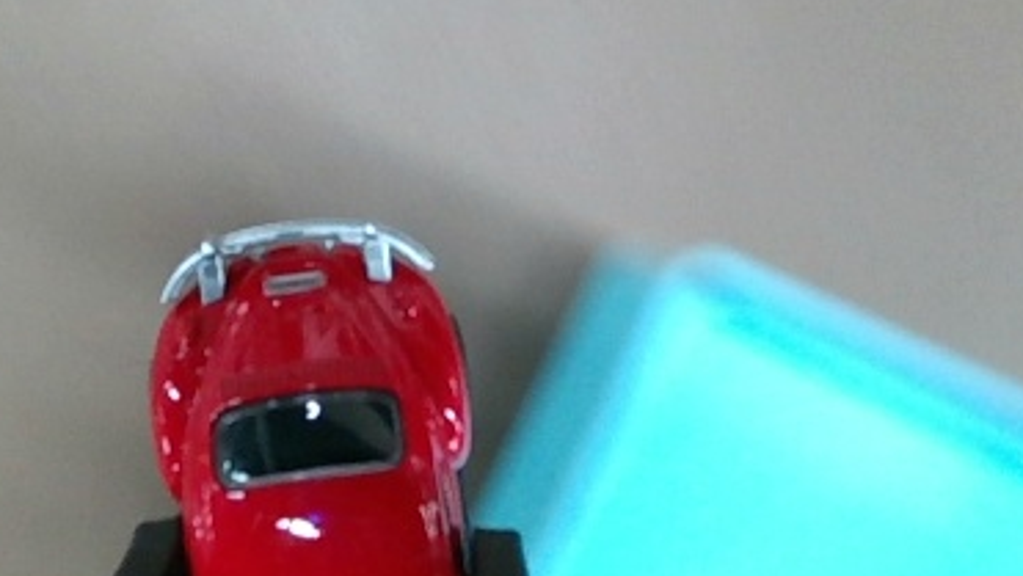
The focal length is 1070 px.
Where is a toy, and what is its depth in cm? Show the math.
Location: (310, 376)
Edge pixels: (185, 545), (463, 535)
Apparent span = sqrt((463 - 185)^2 + (545 - 535)^2) = 278 px
True span: about 3.7 cm
Depth = focal length * true span / apparent span = 1070 * 3.7 / 278 = 14.2 cm
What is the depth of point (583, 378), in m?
0.344
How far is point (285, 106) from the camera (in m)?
0.332
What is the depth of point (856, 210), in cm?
34.1
